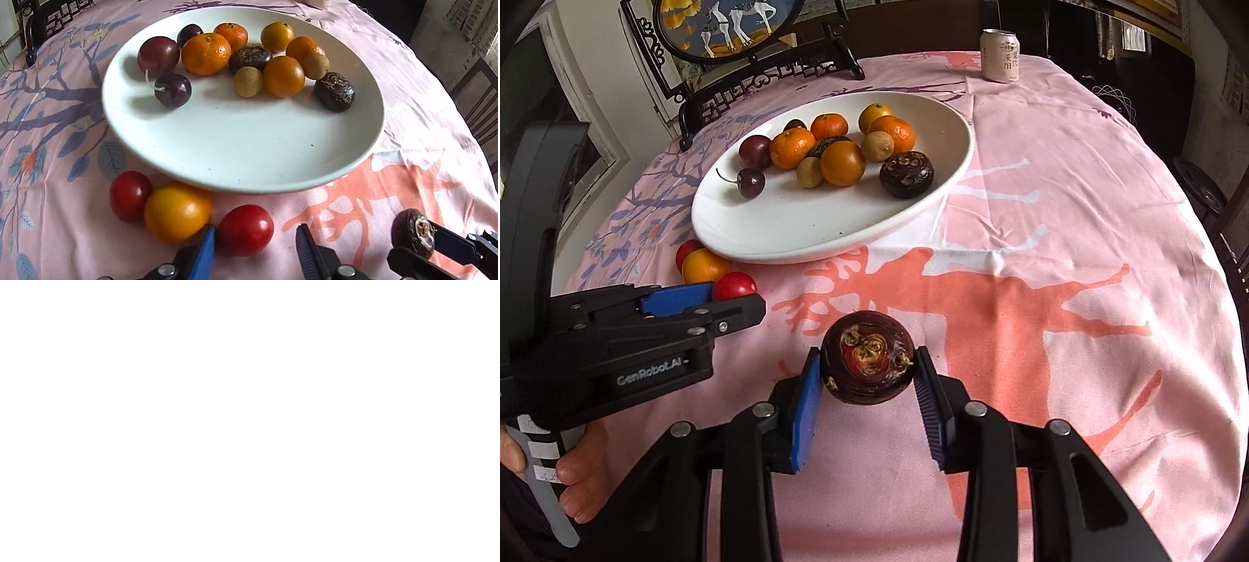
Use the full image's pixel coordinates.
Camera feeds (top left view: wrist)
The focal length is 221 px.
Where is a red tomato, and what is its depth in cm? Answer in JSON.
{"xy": [245, 230], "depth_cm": 11.4}
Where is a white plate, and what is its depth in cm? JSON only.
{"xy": [241, 153], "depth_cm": 15.5}
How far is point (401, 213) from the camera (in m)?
0.118
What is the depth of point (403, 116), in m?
0.216
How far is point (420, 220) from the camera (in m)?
0.110
